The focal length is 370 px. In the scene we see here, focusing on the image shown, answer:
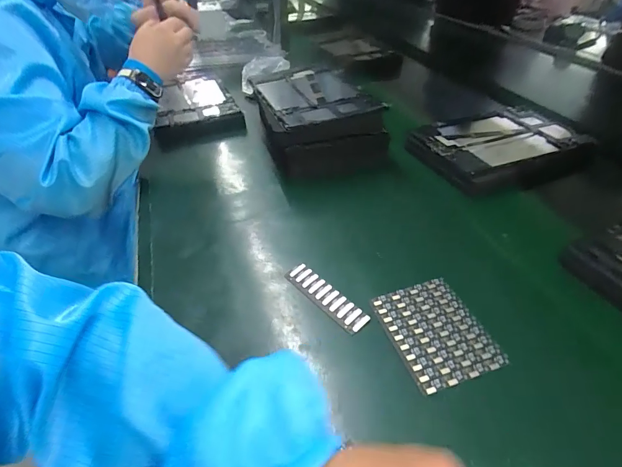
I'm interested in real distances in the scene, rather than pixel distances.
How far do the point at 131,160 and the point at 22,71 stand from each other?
0.155 meters

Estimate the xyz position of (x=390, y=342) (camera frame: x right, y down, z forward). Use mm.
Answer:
(69, 95, 328)

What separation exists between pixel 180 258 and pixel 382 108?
0.324 m

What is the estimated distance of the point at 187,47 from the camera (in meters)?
0.564

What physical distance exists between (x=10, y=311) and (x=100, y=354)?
0.059 metres

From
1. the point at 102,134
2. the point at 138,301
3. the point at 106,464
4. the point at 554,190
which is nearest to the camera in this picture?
the point at 106,464

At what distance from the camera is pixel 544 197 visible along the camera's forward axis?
57.6 centimetres

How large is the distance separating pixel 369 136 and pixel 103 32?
0.673m

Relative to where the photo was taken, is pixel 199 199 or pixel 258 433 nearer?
pixel 258 433

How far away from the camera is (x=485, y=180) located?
493mm

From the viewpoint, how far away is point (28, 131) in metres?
0.439

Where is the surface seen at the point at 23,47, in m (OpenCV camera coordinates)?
(-0.346, -0.224, 0.432)

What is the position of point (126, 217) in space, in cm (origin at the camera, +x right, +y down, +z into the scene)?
(-32.3, -2.9, 63.8)

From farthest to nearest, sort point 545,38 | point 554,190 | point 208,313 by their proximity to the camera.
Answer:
point 545,38
point 554,190
point 208,313

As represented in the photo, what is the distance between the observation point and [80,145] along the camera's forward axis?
45.1cm

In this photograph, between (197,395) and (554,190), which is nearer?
(197,395)

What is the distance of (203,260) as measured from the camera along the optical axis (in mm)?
418

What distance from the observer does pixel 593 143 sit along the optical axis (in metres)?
0.542

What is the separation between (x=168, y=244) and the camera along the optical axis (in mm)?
434

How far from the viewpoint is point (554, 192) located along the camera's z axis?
1.880 ft

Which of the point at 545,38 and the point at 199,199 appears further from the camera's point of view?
the point at 545,38

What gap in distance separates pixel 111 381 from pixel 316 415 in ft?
0.444

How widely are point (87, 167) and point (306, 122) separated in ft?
0.937
